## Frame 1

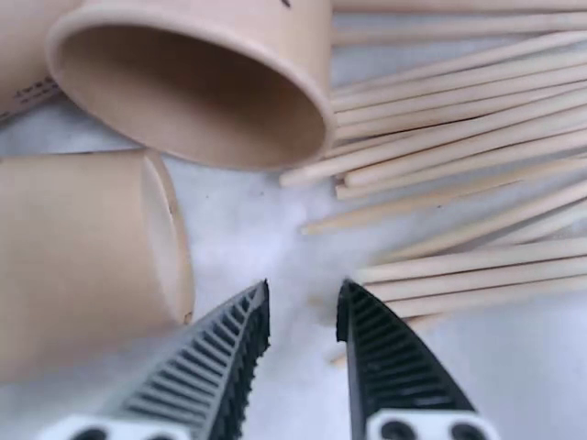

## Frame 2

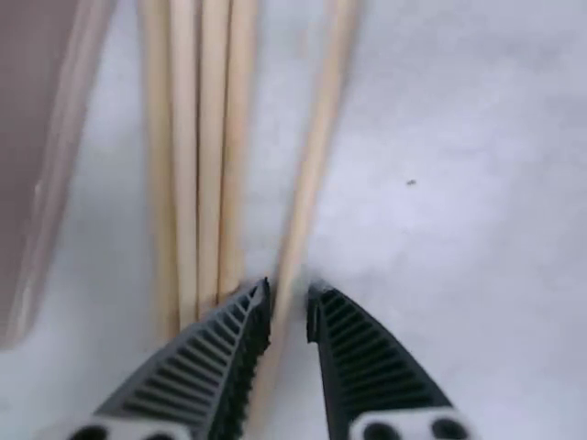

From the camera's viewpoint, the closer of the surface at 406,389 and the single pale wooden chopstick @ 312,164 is the surface at 406,389.
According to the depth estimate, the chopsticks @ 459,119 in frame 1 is 14.0 centimetres from the camera.
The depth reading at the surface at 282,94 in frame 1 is 13.6 centimetres.
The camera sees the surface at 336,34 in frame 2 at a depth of 10.4 centimetres.
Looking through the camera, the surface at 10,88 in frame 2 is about 10.9 centimetres away.
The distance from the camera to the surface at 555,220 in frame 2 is 11.9 centimetres.
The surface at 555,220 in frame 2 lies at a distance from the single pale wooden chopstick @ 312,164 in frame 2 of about 7.2 centimetres.
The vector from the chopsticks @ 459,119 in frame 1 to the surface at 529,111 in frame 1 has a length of 2.2 centimetres.
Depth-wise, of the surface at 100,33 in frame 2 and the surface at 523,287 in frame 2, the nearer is the surface at 100,33 in frame 2.
